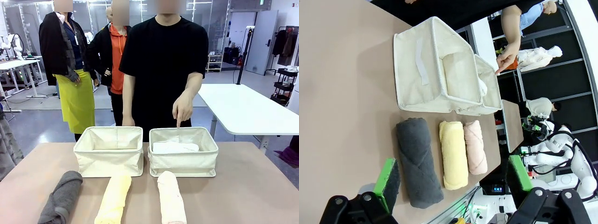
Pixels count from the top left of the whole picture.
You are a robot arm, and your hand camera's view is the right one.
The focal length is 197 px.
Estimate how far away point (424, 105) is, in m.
0.496
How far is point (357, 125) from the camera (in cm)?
36.3
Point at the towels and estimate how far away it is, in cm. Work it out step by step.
Pixel: (419, 161)
Endpoints: (401, 166), (433, 159)
Size in pixels = √((433 − 401)² + (166 − 159)²) = 33 px
Real size ≈ 7.7 cm
Depth = focal length × real size ÷ size in pixels = 197 × 7.7 ÷ 33 = 46.0 cm
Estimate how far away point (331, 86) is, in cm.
32.2
